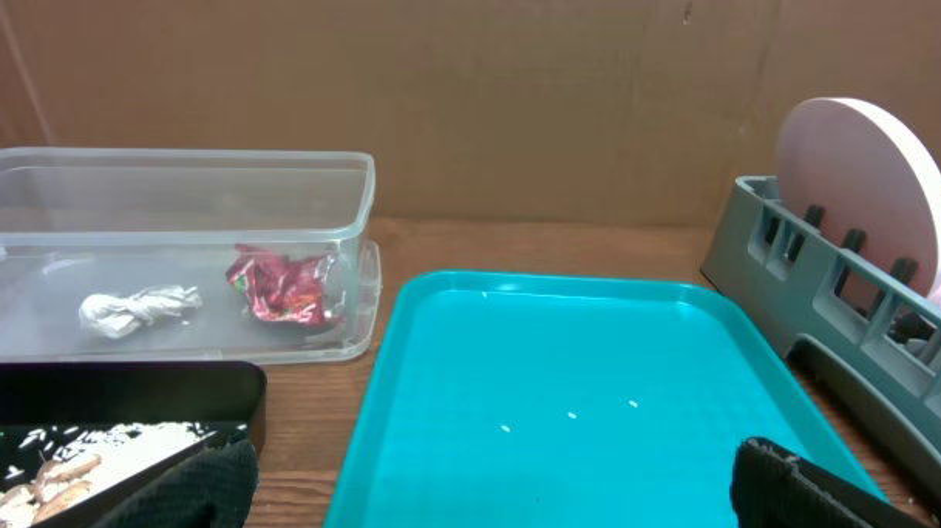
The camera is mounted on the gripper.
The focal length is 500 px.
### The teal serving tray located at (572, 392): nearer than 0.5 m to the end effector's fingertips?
Yes.

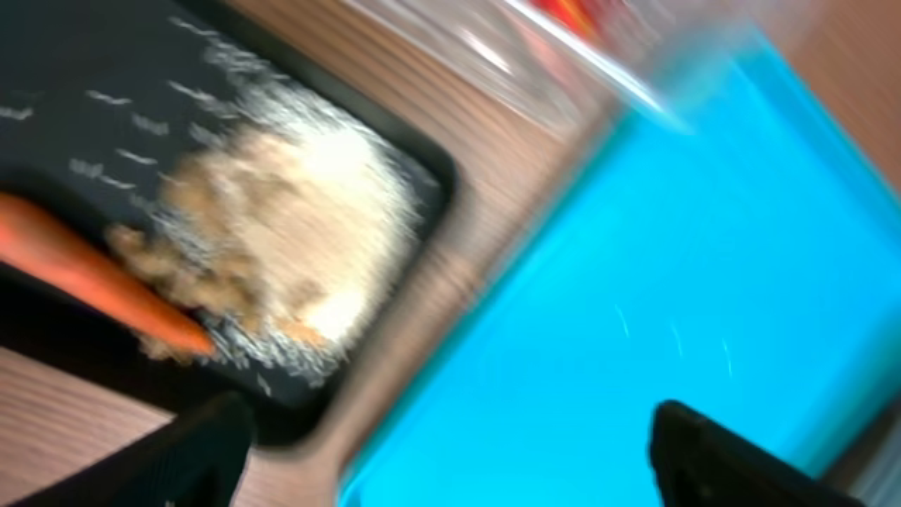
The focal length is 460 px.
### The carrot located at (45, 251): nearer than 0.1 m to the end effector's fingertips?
No.

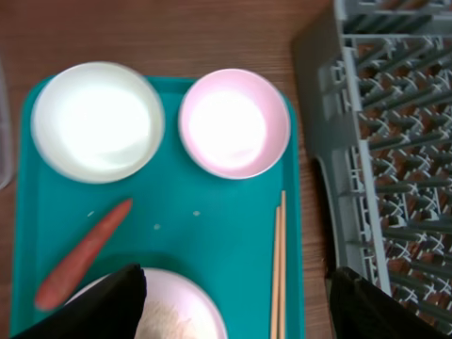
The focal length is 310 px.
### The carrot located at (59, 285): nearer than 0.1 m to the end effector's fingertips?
No.

